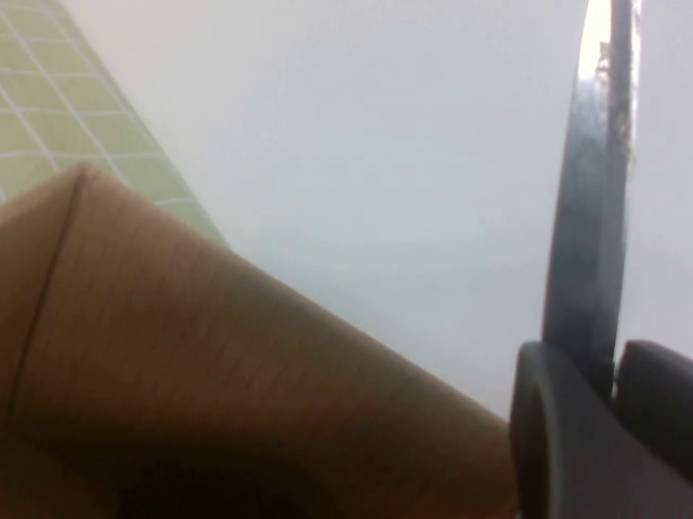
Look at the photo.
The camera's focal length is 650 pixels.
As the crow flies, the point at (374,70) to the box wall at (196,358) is 268 millimeters.
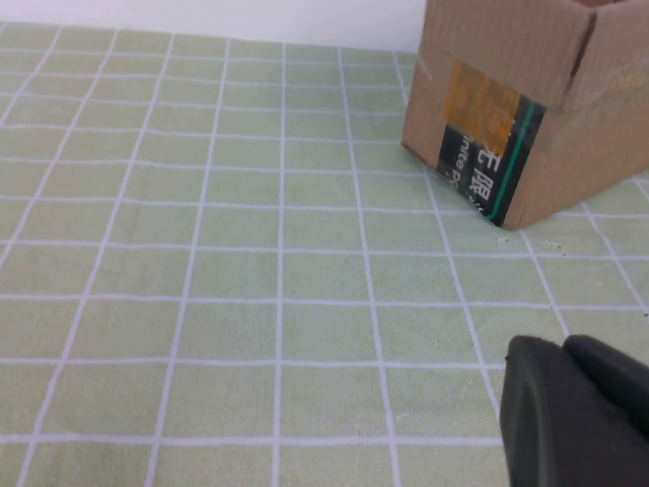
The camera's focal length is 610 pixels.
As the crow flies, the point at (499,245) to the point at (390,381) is 132 millimeters.
